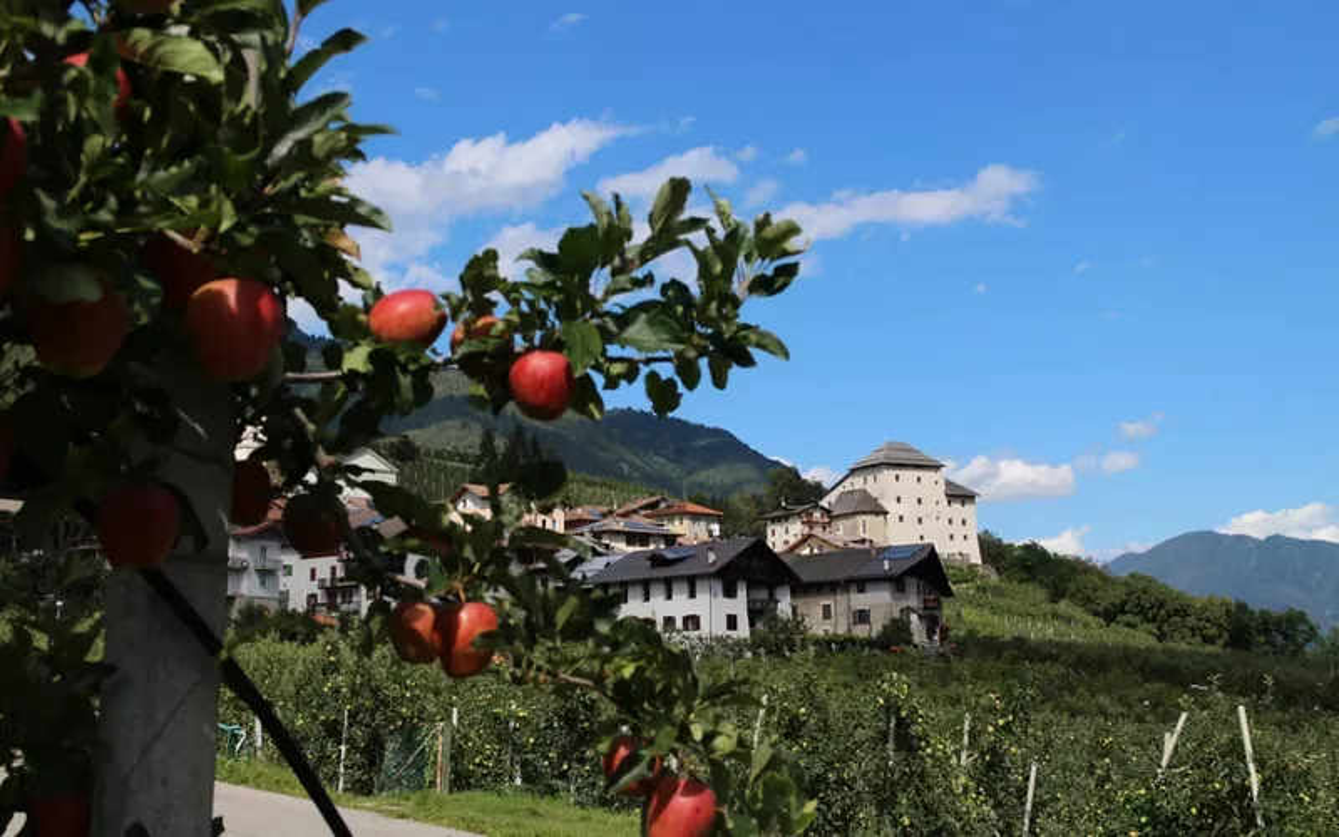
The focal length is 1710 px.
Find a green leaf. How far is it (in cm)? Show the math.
Location: (171, 54)
Opposite edges: (119, 34), (221, 69)
Span in the image = sqrt((221 - 119)^2 + (69 - 34)^2) = 108 px
Actual span: about 8.1 cm
Distance = focal length * actual span / span in the image = 1710 * 8.1 / 108 = 128.2 cm
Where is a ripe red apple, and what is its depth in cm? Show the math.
Location: (77, 330)
Opposite edges: (32, 342), (129, 318)
Span in the image = sqrt((129 - 32)^2 + (342 - 318)^2) = 100 px
Actual span: about 7.4 cm
Distance = focal length * actual span / span in the image = 1710 * 7.4 / 100 = 126.5 cm
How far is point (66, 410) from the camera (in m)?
1.280
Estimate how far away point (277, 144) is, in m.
1.277
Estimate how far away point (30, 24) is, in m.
1.273
